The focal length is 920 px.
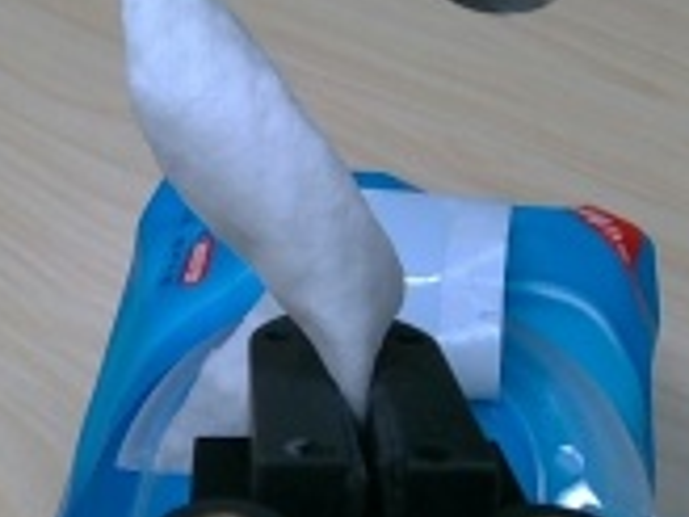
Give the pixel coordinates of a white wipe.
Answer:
(266, 178)

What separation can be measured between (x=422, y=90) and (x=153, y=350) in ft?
0.620

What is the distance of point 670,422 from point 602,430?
10.5 centimetres

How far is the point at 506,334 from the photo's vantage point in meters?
0.162

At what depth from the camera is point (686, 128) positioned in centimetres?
31.2

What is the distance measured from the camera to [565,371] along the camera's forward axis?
156mm

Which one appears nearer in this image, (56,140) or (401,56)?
(56,140)

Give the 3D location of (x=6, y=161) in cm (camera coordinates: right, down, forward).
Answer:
(-11.3, -3.2, 29.8)

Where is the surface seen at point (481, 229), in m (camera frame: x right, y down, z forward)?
(0.023, -0.005, 0.162)

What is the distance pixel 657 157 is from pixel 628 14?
77 mm

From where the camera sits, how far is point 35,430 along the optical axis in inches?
9.06

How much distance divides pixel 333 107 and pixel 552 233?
15.5 cm

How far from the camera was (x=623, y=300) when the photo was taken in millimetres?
170

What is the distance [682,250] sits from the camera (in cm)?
27.7

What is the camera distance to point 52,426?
23.2cm

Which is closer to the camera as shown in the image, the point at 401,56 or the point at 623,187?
the point at 623,187

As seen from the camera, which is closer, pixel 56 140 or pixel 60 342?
pixel 60 342

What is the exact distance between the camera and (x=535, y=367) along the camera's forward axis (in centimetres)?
15.4
